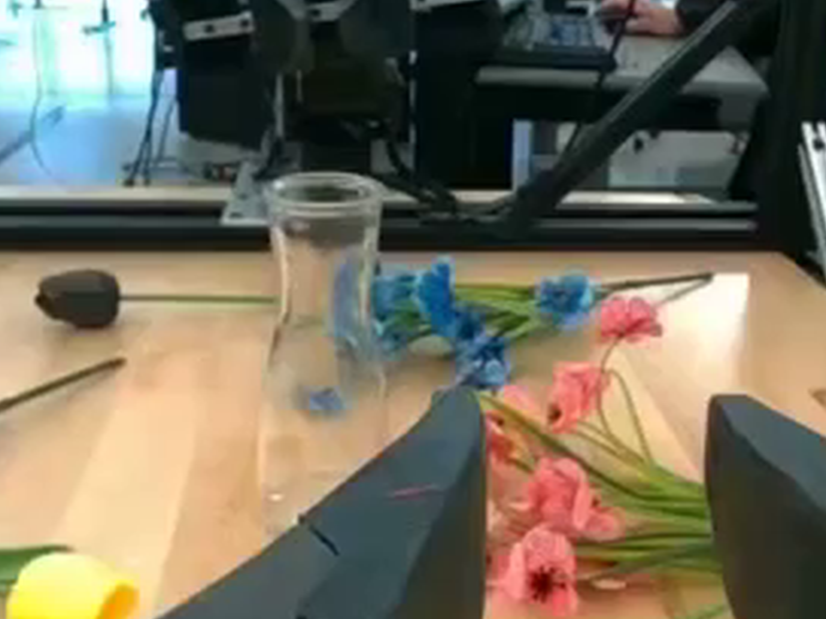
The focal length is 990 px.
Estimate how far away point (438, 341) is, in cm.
57.9
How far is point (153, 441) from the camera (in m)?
0.473
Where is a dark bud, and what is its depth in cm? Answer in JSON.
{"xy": [74, 301], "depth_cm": 58.1}
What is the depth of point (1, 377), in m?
0.525
